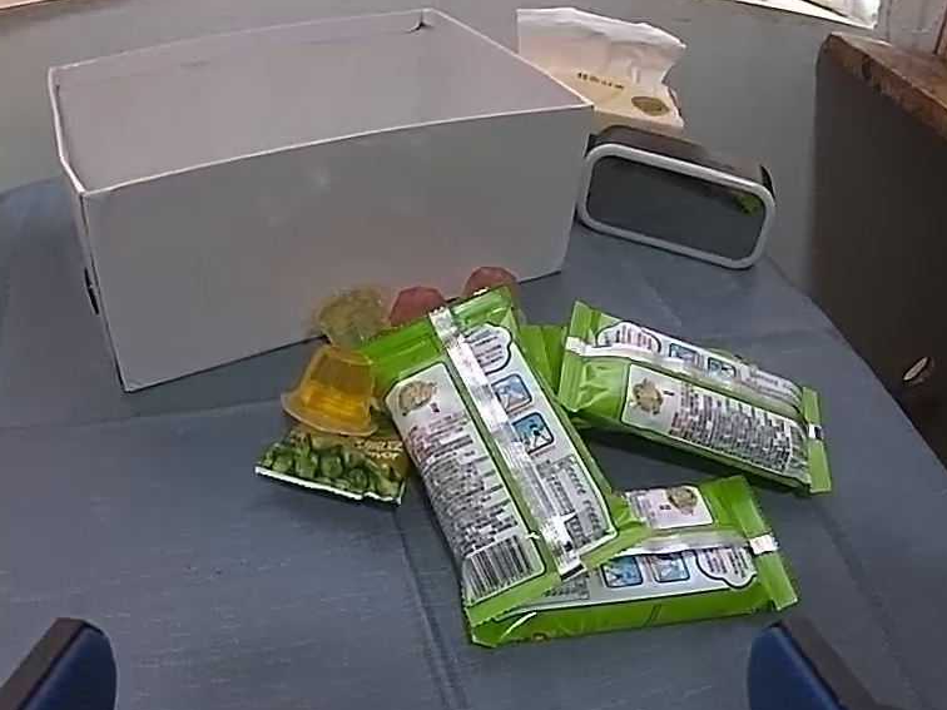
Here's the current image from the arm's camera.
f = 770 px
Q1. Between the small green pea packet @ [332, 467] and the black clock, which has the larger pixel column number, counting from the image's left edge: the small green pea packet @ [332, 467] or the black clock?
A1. the black clock

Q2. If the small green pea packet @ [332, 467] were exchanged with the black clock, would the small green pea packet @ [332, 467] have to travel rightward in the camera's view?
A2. yes

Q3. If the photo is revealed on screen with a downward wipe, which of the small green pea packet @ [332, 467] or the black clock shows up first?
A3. the black clock

